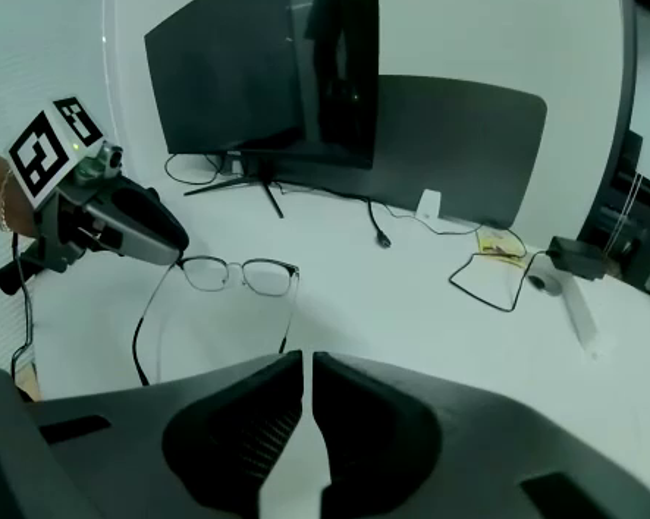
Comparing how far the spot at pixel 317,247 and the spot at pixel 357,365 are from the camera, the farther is the spot at pixel 317,247.
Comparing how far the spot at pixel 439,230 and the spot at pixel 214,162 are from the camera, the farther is the spot at pixel 214,162.
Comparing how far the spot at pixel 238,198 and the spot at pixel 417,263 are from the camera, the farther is the spot at pixel 238,198.
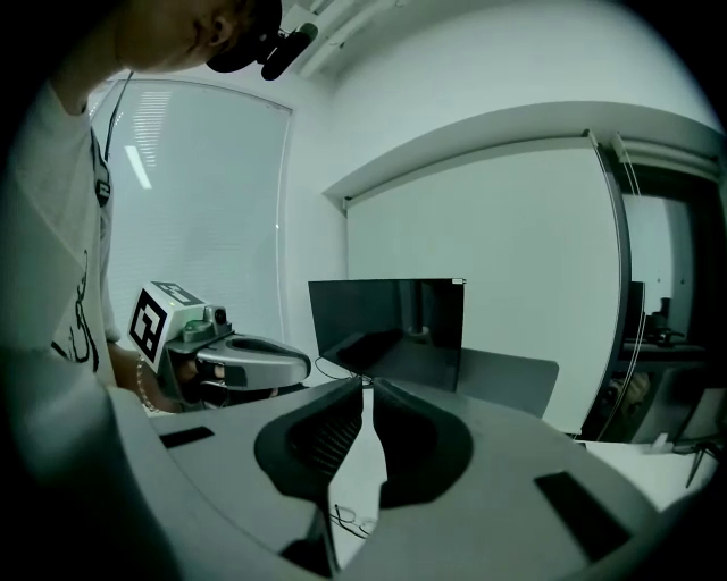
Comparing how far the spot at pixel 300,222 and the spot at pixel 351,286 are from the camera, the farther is the spot at pixel 300,222.
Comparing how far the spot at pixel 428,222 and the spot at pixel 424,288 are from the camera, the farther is the spot at pixel 428,222.
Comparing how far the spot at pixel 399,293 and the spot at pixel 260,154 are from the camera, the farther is the spot at pixel 260,154.
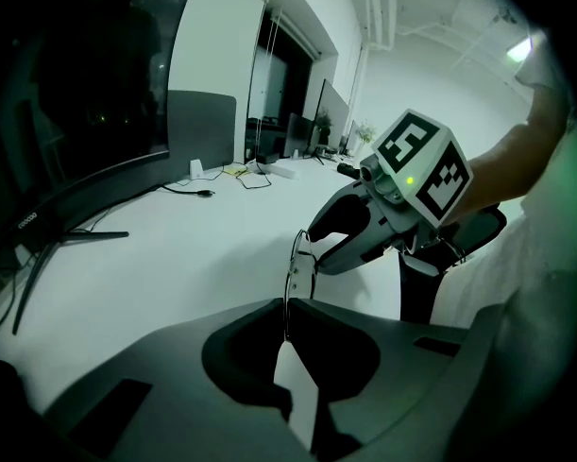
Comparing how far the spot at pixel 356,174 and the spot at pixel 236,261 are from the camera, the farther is the spot at pixel 356,174.
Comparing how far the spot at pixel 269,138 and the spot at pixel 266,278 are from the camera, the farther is the spot at pixel 269,138.
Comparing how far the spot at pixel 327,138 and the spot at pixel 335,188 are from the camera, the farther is the spot at pixel 327,138.
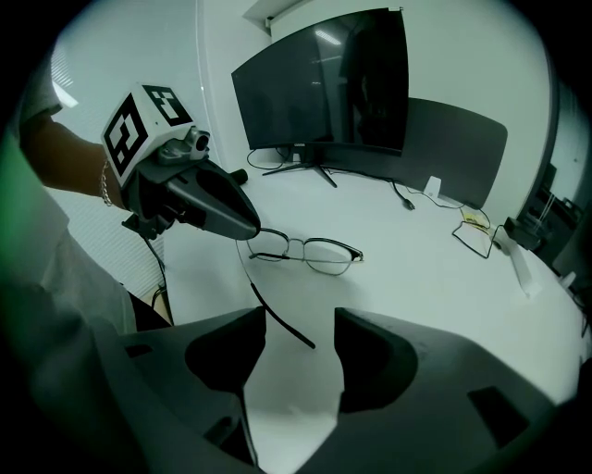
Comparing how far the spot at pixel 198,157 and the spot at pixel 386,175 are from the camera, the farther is the spot at pixel 386,175.
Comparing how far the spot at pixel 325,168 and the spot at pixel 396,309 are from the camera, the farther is the spot at pixel 325,168.
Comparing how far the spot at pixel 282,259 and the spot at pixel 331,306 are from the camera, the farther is the spot at pixel 282,259.
